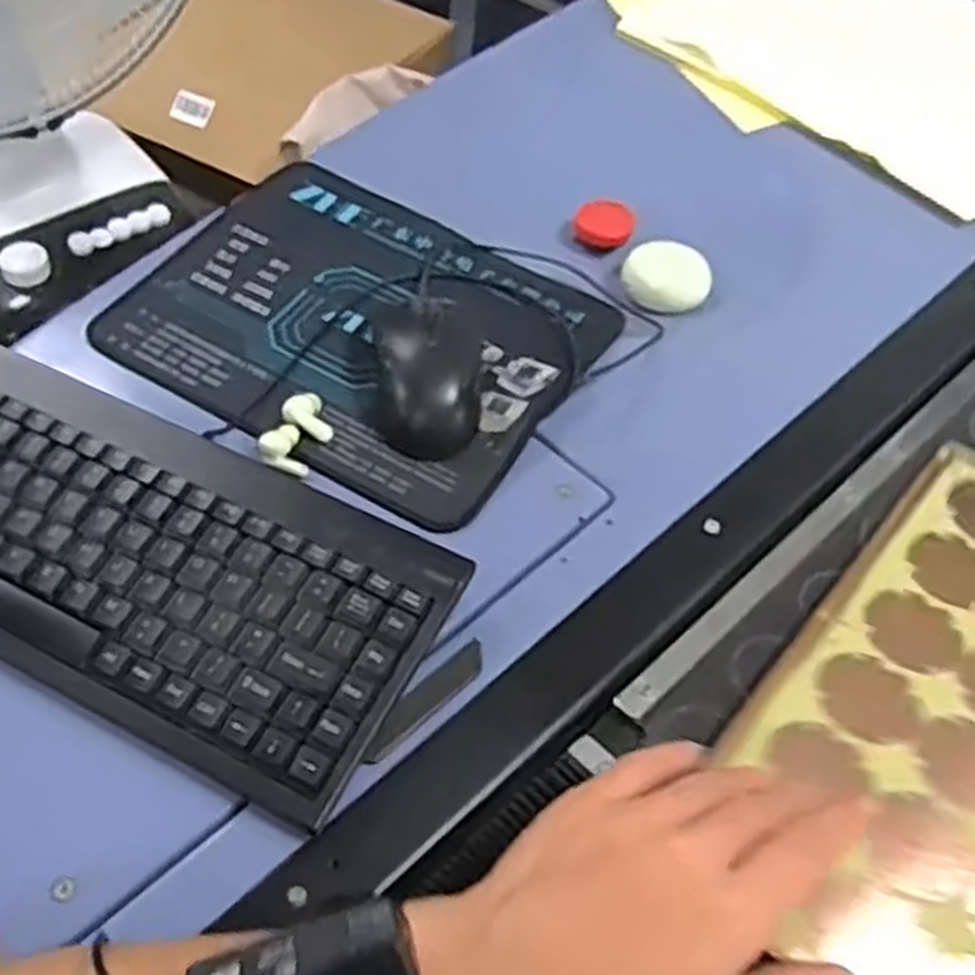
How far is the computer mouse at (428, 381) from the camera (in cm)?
52.1
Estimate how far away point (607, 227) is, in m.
0.647
